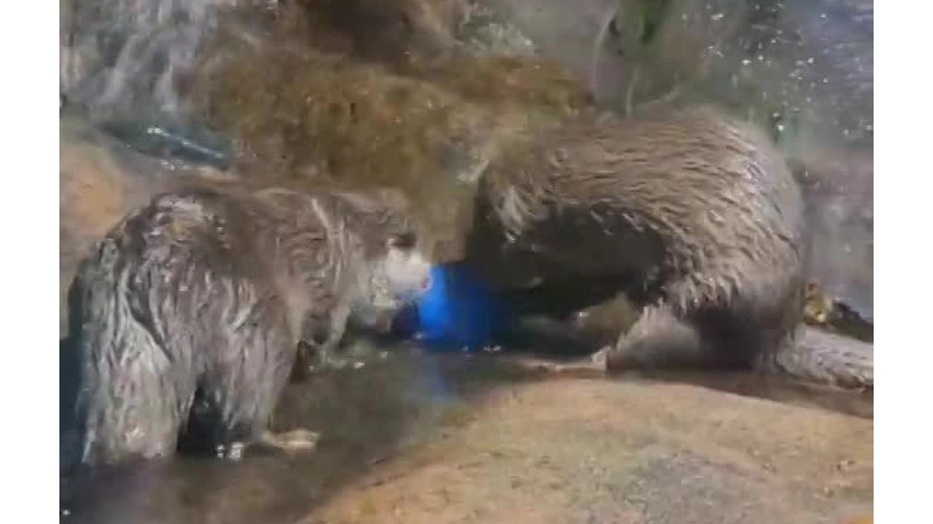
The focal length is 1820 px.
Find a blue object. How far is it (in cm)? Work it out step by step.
Pixel: (460, 310)
Endpoints: (426, 294), (501, 331)
Size in pixels = √((501 − 426)² + (331 − 294)²) = 84 px
Real size ≈ 11.0 cm
Depth = focal length × real size ÷ size in pixels = 1820 × 11.0 ÷ 84 = 238.3 cm
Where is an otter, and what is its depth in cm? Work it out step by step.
Pixel: (665, 239)
Endpoints: (492, 163), (871, 352)
Size in pixels = √((871 − 492)² + (352 − 163)²) = 424 px
Real size ≈ 56.0 cm
Depth = focal length × real size ÷ size in pixels = 1820 × 56.0 ÷ 424 = 240.4 cm
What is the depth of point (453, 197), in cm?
240.2
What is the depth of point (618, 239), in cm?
240.3
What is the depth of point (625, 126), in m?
2.429
